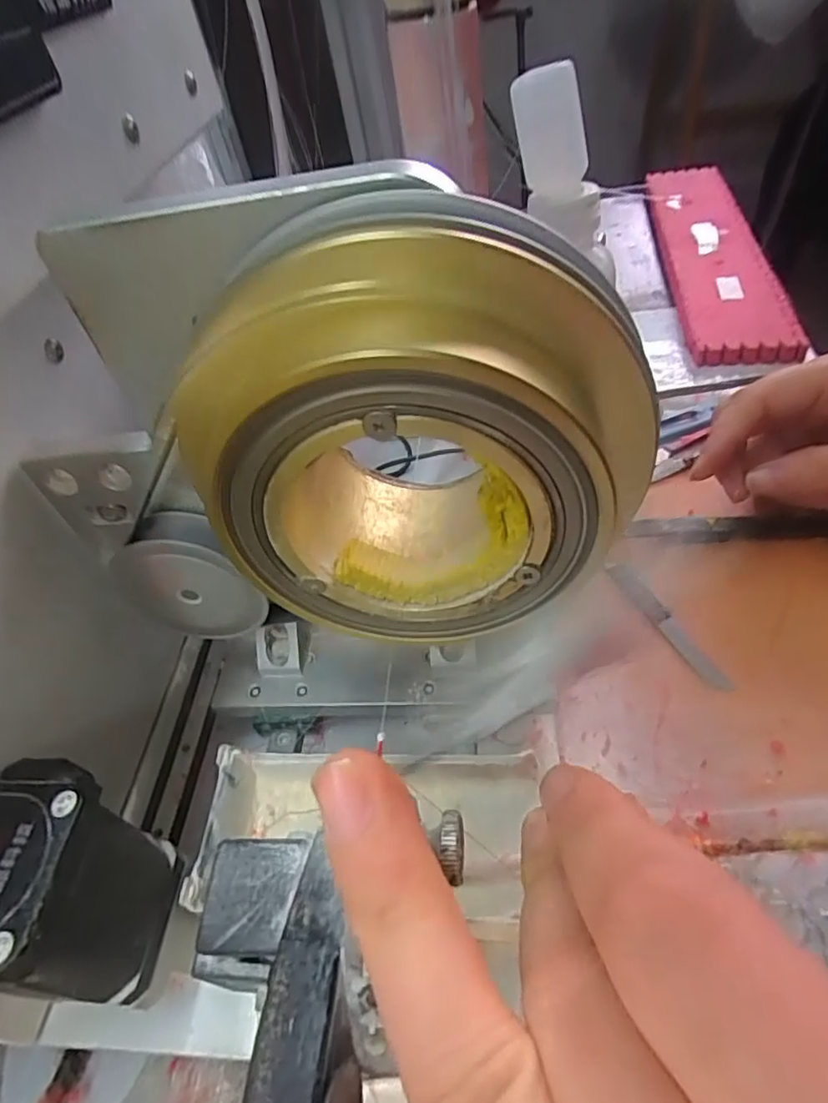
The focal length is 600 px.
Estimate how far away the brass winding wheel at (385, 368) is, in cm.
14.6
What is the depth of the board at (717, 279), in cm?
51.5
